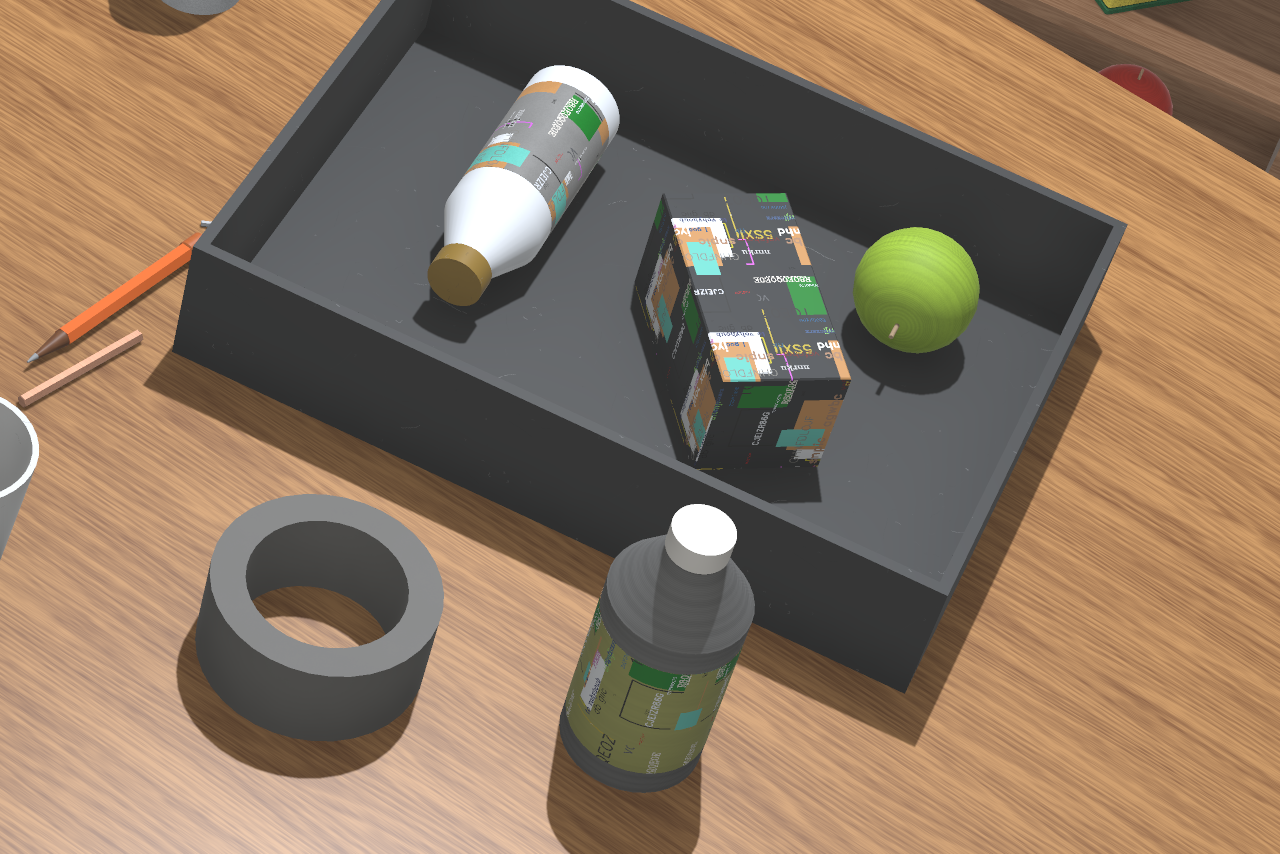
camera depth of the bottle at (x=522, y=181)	199 cm
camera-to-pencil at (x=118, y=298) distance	193 cm
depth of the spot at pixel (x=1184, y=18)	311 cm
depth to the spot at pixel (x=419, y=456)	191 cm
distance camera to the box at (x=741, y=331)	193 cm
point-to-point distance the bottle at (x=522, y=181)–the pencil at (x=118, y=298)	22 cm
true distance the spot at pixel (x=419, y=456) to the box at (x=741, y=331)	17 cm
